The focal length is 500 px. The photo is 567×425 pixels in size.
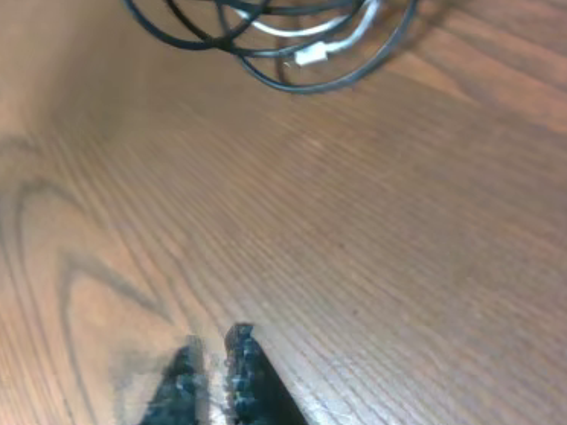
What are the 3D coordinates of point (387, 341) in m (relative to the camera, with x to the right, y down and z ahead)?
(0.043, 0.055, 0.219)

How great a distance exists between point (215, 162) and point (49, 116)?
0.211 m

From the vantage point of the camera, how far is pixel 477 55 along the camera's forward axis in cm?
25.0

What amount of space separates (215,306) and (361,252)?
83mm

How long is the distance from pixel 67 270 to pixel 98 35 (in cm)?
22.6

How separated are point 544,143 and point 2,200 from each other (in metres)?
0.400

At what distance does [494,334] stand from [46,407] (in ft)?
0.840

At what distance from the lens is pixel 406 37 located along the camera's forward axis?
27.3 centimetres

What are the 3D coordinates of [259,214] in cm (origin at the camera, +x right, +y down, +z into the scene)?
(-1.4, 0.1, 27.4)

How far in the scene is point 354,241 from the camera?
0.243 meters

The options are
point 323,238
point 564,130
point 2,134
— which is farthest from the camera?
point 2,134

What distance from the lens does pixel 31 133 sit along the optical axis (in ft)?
1.391

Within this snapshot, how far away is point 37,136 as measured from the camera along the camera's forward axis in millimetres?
415

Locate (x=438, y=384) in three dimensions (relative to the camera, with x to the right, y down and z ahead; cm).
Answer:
(5.9, 6.7, 20.5)

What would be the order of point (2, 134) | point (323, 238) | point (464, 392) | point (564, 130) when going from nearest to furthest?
point (464, 392) → point (564, 130) → point (323, 238) → point (2, 134)

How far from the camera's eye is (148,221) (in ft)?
1.019

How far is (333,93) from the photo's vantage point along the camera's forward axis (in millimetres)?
281

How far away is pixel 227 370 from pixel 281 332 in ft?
0.113

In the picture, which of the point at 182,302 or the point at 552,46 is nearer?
the point at 552,46

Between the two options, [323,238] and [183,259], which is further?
[183,259]

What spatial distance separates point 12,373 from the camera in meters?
0.317

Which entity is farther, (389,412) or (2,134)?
(2,134)

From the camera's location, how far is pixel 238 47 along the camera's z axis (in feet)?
1.069
